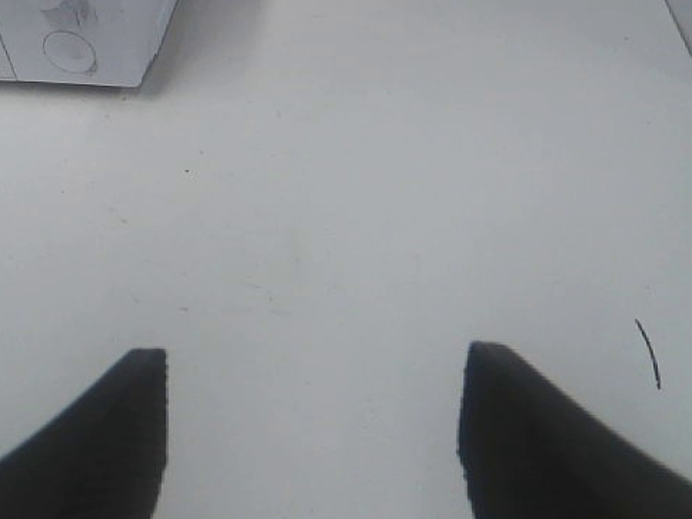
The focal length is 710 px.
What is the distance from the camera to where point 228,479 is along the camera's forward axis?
0.357 metres

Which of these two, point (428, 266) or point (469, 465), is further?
point (428, 266)

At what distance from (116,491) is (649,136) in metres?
0.511

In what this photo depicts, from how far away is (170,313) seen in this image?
0.413 metres

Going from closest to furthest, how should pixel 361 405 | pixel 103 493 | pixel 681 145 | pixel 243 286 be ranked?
pixel 103 493
pixel 361 405
pixel 243 286
pixel 681 145

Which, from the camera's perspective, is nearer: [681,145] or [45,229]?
[45,229]

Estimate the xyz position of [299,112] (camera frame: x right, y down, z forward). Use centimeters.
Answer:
(-3.5, -11.0, 52.6)

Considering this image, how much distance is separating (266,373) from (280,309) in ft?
0.139

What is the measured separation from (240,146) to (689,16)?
1.279ft

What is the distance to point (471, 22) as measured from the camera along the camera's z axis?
1.990 ft

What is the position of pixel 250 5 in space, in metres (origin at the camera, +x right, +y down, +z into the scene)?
(-0.083, -0.223, 0.612)

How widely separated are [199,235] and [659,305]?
280mm

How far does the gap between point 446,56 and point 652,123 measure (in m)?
0.162

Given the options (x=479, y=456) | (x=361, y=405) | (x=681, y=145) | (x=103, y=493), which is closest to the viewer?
(x=103, y=493)

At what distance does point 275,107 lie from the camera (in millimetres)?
528

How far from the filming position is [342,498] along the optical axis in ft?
1.163

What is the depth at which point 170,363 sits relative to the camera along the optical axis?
15.50 inches

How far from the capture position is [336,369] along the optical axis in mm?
396

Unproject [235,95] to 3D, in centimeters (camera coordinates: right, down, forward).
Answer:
(-8.5, -12.6, 53.6)

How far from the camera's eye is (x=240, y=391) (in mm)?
386

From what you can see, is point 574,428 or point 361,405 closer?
point 574,428

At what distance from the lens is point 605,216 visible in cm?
47.4

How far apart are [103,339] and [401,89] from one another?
291 mm
